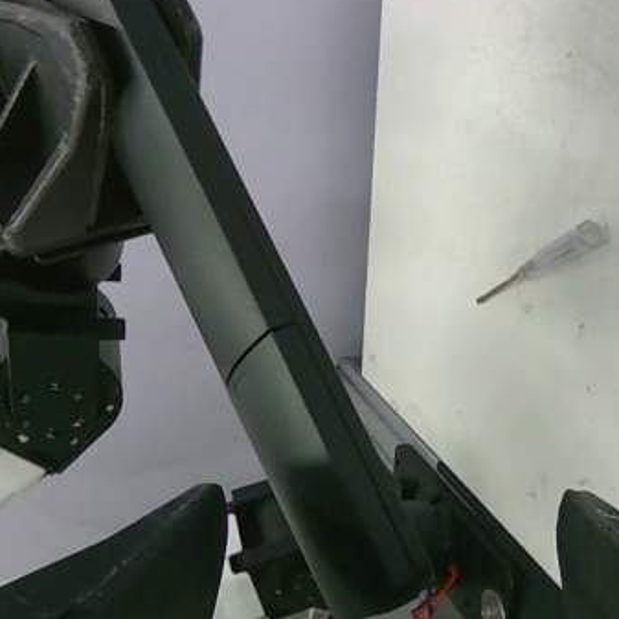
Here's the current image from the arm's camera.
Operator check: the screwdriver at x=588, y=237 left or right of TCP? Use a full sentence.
Measured against the claw, the screwdriver at x=588, y=237 lies right.
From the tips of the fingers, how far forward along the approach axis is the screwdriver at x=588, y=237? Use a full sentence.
The forward offset of the screwdriver at x=588, y=237 from the gripper's fingertips along the tool axis is 19.5 centimeters.
